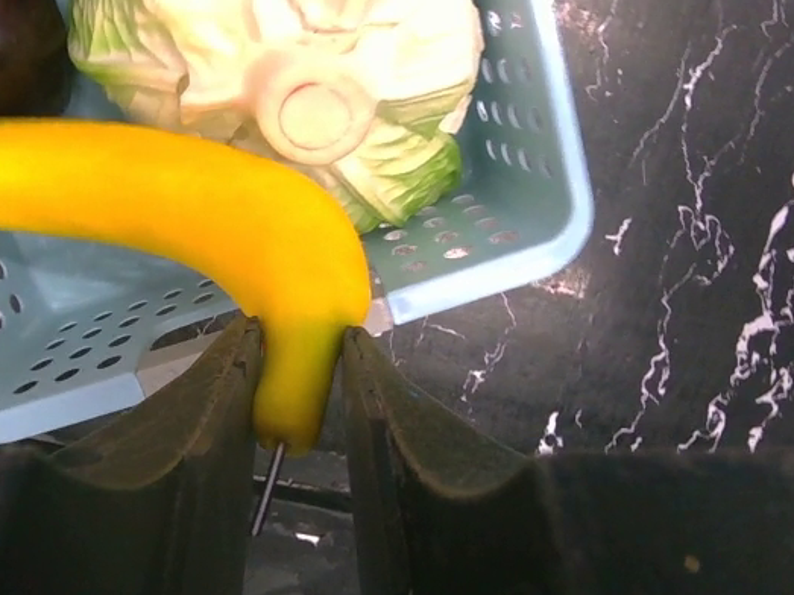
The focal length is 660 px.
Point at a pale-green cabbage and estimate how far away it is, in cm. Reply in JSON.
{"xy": [281, 35], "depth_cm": 17.3}
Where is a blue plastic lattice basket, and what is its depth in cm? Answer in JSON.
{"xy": [23, 316], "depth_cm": 25.9}
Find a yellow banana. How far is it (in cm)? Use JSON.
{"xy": [152, 190], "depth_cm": 16.9}
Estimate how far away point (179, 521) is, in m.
0.063
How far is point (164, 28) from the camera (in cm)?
18.0
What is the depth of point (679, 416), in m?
0.306
